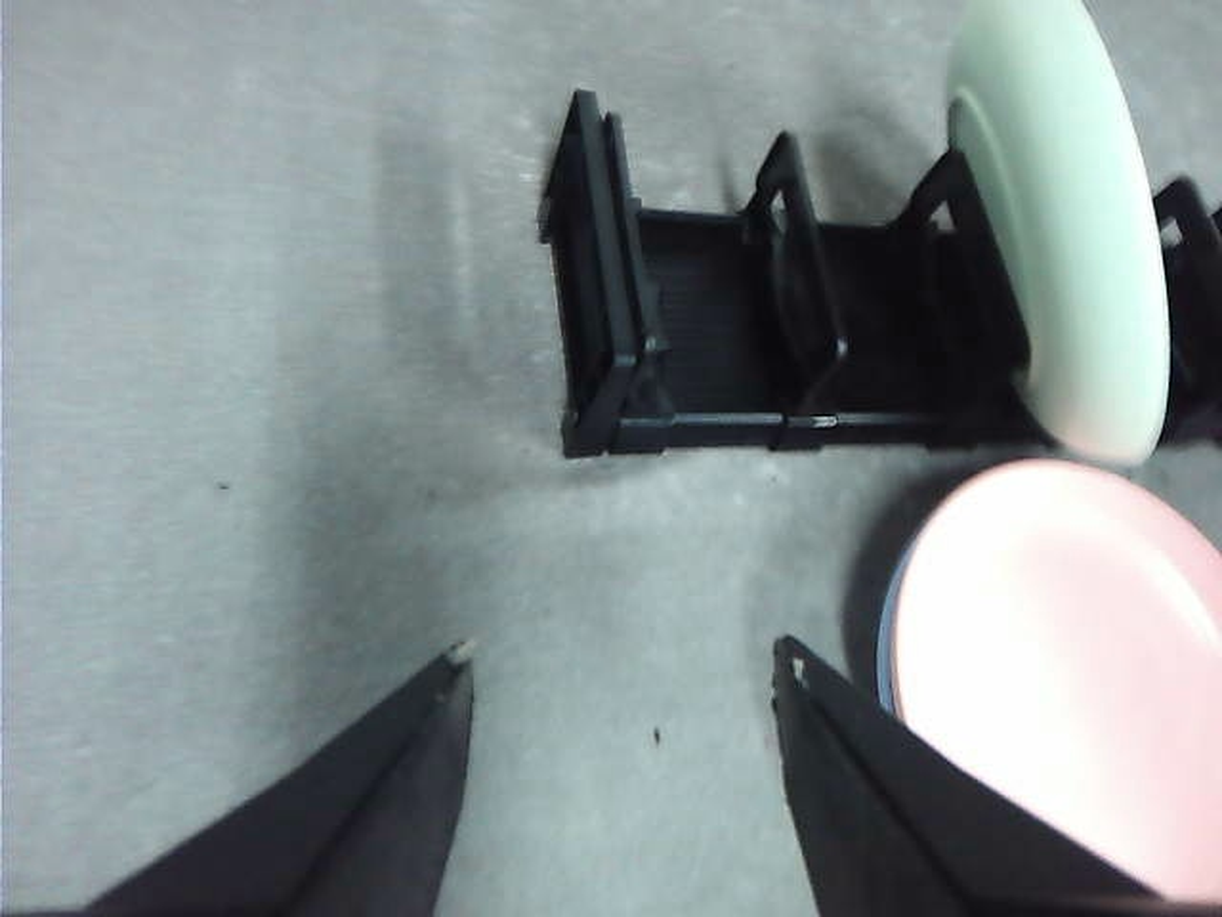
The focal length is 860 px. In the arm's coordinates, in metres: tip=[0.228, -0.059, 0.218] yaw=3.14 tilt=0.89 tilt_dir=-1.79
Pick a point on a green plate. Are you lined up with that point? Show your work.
Green plate: pixel (1070, 211)
Going straight down, the gripper lands at: (481, 825)
Gap right in the picture: about 0.153 m
Gap up in the picture: about 0.163 m
Picture right, in the arm's axes = (cos(yaw), sin(yaw)) = (cos(3.14), sin(3.14)) = (-1.000, 0.002)
Picture up, in the arm's axes = (-sin(yaw), cos(yaw)) = (-0.002, -1.000)
Move = gap right * picture right + gap up * picture up = 0.153 * (-1.000, 0.002) + 0.163 * (-0.002, -1.000) = (-0.153, -0.163) m
New position = tip + move = (0.228, -0.059) + (-0.153, -0.163) = (0.075, -0.222) m
Length of the move = sqrt((-0.153)^2 + (-0.163)^2) = 0.224 m
Lined up (within 0.02 m)? 0.224 >= 0.02, so no
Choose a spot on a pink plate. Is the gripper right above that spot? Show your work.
Pink plate: pixel (1058, 650)
Going straight down, the gripper lands at: (481, 825)
Gap right in the picture: about 0.241 m
Gap up in the picture: about 0.073 m
Picture right, in the arm's axes = (cos(yaw), sin(yaw)) = (cos(3.14), sin(3.14)) = (-1.000, 0.002)
Picture up, in the arm's axes = (-sin(yaw), cos(yaw)) = (-0.002, -1.000)
Move = gap right * picture right + gap up * picture up = 0.241 * (-1.000, 0.002) + 0.073 * (-0.002, -1.000) = (-0.241, -0.073) m
New position = tip + move = (0.228, -0.059) + (-0.241, -0.073) = (-0.013, -0.132) m
Length of the move = sqrt((-0.241)^2 + (-0.073)^2) = 0.252 m
Lined up (within 0.02 m)? 0.252 >= 0.02, so no
